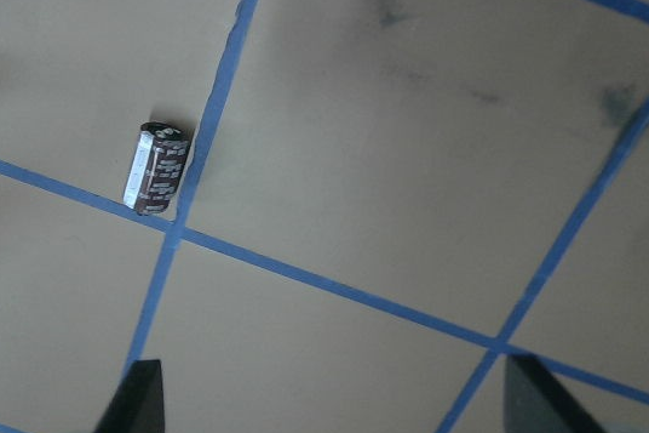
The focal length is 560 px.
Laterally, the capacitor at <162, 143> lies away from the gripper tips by 85 mm to the left.
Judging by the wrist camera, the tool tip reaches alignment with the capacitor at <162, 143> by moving up.
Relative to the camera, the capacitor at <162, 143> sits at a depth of 333 mm.
